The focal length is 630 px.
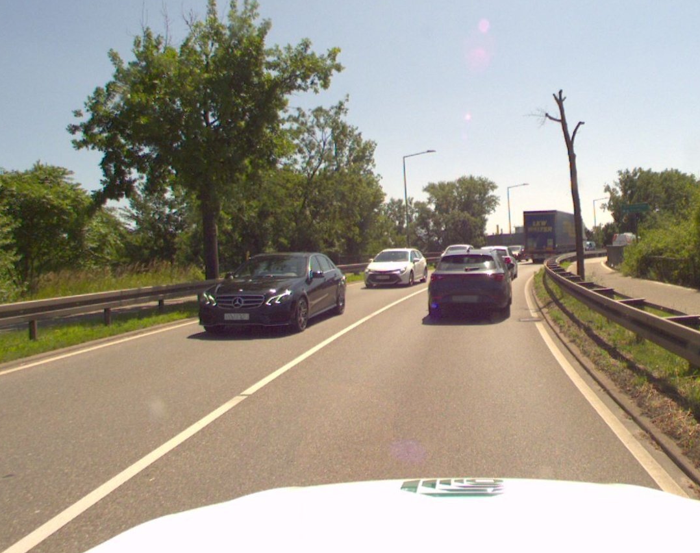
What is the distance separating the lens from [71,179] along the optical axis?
1058 inches

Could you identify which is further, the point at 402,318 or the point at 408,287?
the point at 408,287

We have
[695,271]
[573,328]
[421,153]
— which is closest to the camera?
[573,328]

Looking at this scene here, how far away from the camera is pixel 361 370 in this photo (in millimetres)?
7871

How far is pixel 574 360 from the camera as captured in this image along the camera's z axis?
778 cm

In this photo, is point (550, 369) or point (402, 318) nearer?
point (550, 369)

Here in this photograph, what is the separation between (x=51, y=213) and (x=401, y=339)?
18319 mm

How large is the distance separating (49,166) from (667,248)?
908 inches

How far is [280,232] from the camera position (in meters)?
34.8

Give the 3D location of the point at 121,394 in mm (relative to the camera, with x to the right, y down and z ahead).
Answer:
(-2313, 1210, 7139)

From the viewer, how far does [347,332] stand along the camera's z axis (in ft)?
38.1

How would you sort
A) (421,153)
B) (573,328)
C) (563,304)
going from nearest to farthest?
(573,328) → (563,304) → (421,153)

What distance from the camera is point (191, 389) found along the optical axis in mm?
7259

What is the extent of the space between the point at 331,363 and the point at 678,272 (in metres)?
12.2

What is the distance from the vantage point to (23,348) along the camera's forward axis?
10322 mm

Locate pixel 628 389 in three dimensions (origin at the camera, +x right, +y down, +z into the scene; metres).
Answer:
(2.71, 1.07, 5.80)

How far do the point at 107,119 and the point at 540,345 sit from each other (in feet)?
42.4

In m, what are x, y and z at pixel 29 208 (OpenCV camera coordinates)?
(-11.37, -2.51, 24.87)

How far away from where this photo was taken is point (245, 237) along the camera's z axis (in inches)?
1189

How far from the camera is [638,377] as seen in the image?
590 cm

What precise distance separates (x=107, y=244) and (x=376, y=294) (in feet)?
40.9

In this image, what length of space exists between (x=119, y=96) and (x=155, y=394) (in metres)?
9.89

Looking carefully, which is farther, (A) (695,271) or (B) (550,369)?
(A) (695,271)
